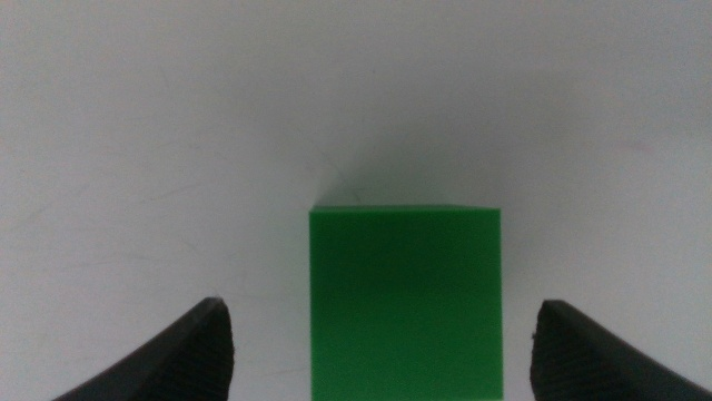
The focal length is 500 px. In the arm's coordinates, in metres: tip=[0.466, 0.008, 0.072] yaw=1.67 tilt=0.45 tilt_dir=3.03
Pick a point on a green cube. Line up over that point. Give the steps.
Green cube: at (405, 301)
Going straight down, the gripper lands at: (376, 334)
Gap right in the picture ~ 0.008 m
Gap up in the picture ~ 0.007 m
Picture right, in the arm's axes = (cos(yaw), sin(yaw)) = (cos(1.67), sin(1.67)) = (-0.099, 0.995)
Picture up, in the arm's axes = (-sin(yaw), cos(yaw)) = (-0.995, -0.099)
Move = gap right * picture right + gap up * picture up = 0.008 * (-0.099, 0.995) + 0.007 * (-0.995, -0.099) = (-0.008, 0.007) m
New position = tip + move = (0.466, 0.008) + (-0.008, 0.007) = (0.458, 0.015) m
Distance to move = sqrt((-0.008)**2 + 0.007**2) = 0.011 m
Lined up before moving (within 0.02 m)? 0.011 < 0.02, so yes
